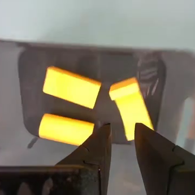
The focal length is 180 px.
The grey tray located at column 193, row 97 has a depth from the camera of 0.202 meters.
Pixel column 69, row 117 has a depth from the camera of 0.228 meters.
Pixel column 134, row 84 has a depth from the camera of 0.175 meters.
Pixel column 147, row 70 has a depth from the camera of 0.199 meters.
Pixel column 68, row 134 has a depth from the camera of 0.205 meters.
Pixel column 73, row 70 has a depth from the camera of 0.209 meters.
